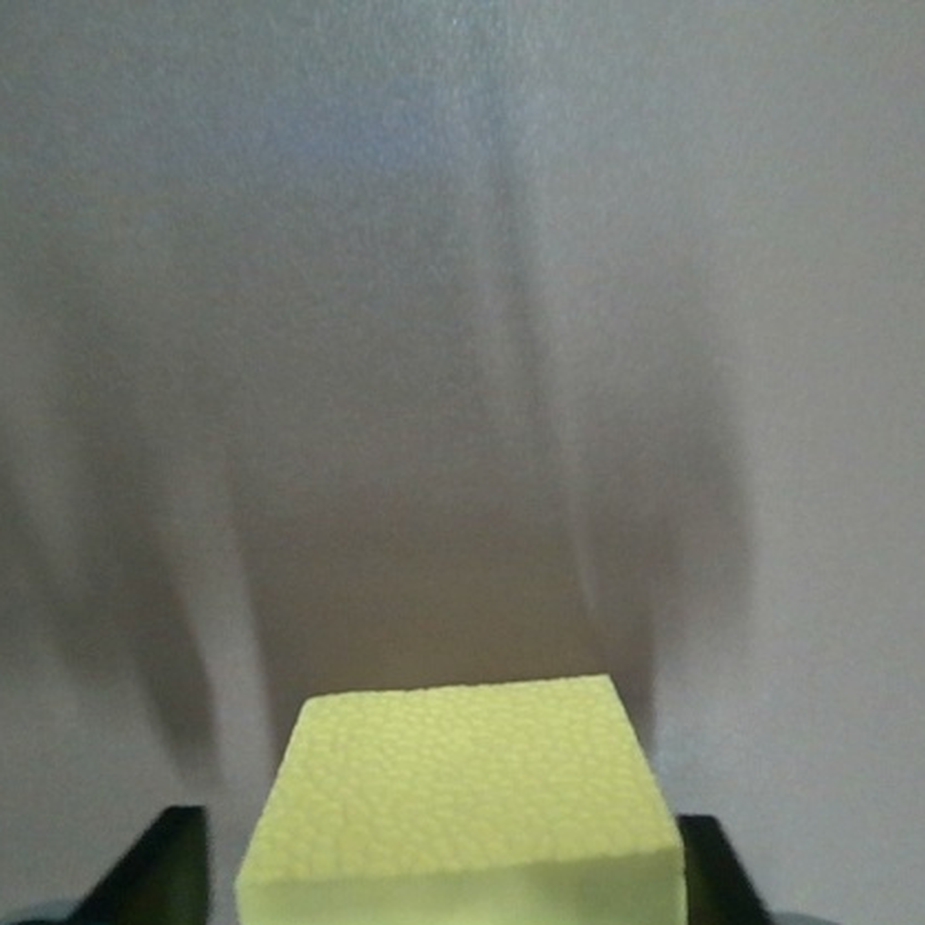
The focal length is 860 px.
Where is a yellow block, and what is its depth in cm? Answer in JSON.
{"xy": [461, 886], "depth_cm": 11.2}
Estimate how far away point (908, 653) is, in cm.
17.3
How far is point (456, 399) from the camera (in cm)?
15.6
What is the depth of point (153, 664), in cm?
16.4
